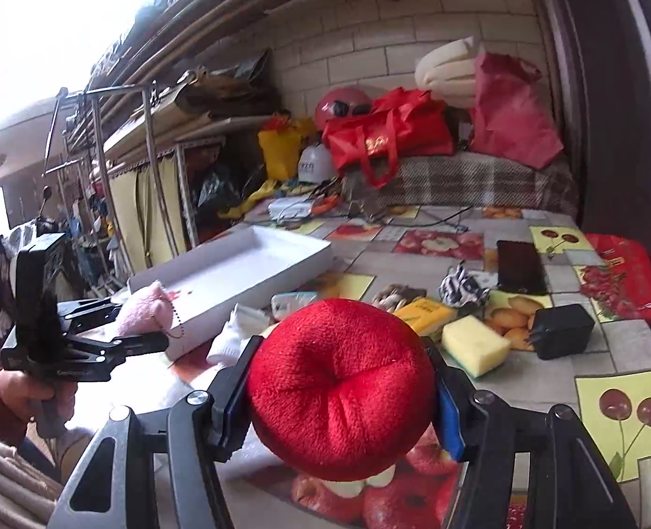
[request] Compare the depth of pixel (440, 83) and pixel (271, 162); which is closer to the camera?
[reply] Pixel (440, 83).
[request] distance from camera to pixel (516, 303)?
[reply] 30.4 centimeters.
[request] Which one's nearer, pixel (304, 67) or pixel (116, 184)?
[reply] Pixel (304, 67).
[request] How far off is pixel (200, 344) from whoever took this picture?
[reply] 33.1 centimeters.
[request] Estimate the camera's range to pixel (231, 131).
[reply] 125.2 centimeters.
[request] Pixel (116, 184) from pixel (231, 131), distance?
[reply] 101.7 centimeters.
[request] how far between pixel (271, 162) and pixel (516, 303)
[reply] 104.8 centimeters.
